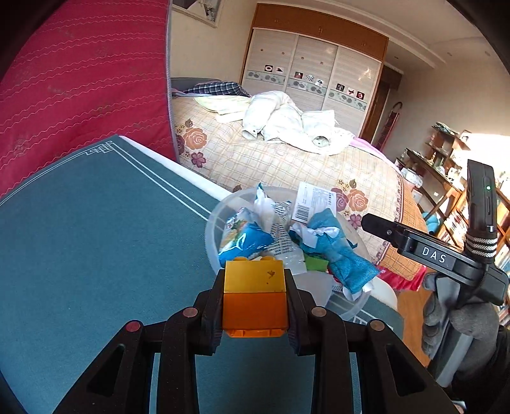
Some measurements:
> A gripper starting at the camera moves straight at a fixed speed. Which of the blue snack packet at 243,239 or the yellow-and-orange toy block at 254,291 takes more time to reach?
the blue snack packet
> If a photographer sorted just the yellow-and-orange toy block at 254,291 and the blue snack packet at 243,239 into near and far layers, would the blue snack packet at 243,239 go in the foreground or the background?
the background
